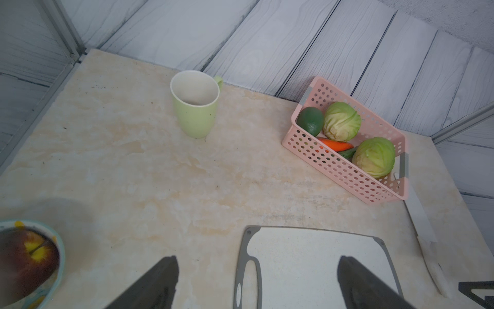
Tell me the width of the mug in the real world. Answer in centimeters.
7.1 centimetres
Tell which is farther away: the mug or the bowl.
the mug
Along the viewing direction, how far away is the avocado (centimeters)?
40.4 centimetres
